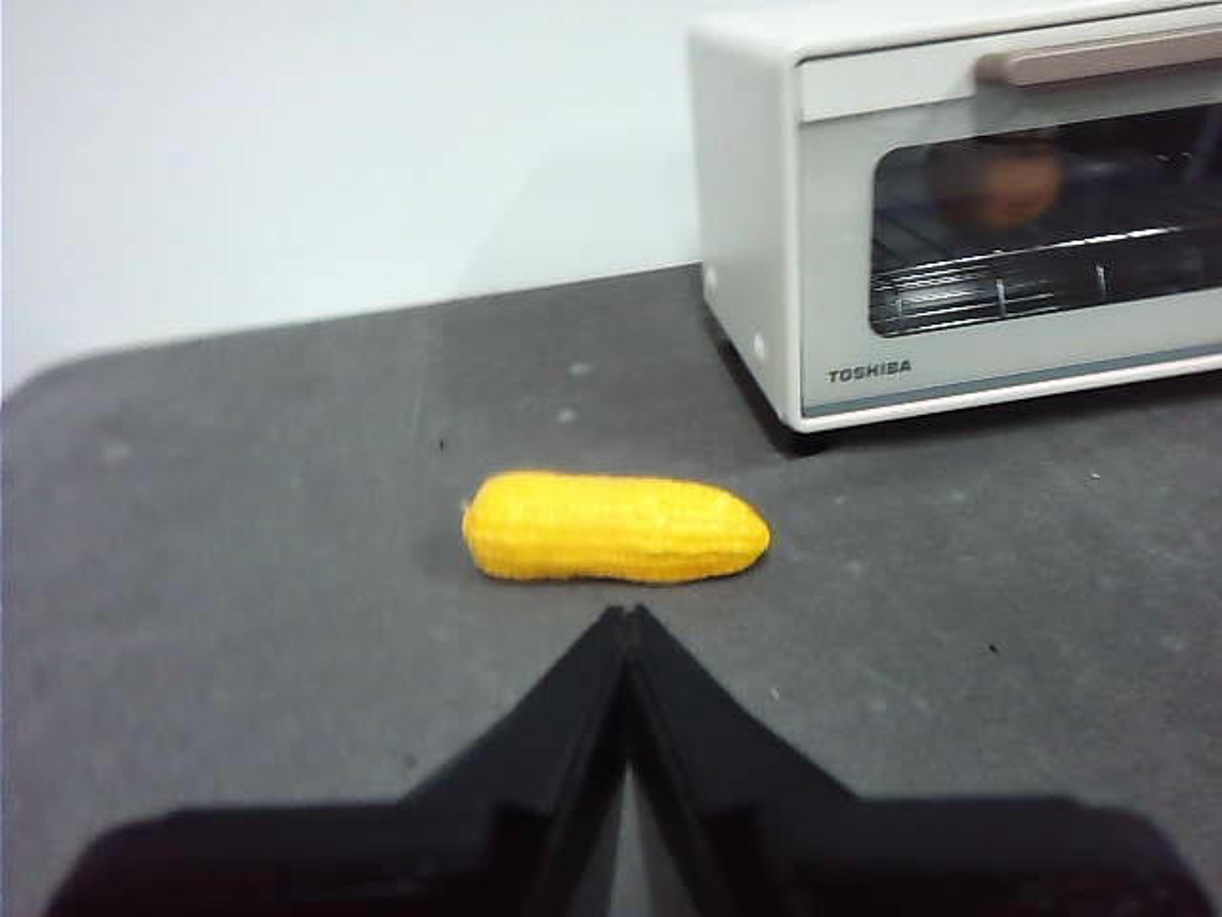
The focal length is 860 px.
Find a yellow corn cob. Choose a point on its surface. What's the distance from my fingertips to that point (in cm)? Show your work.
Where the fingertips would meet: at (632, 668), depth ~ 12.3 cm
Yellow corn cob: at (531, 524), depth ~ 37.3 cm
Ahead = object depth - fingertip depth = 37.3 - 12.3 = 25.0 cm
Right of the fingertips ~ -4.1 cm
Down from the fingertips ~ -0.2 cm
Straight-line distance = sqrt(ahead**2 + right**2 + down**2) = sqrt(25.0**2 + (-4.1)**2 + (-0.2)**2) = 25.3 cm
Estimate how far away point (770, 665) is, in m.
0.331
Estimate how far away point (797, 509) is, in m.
0.420
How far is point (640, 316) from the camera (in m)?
0.671
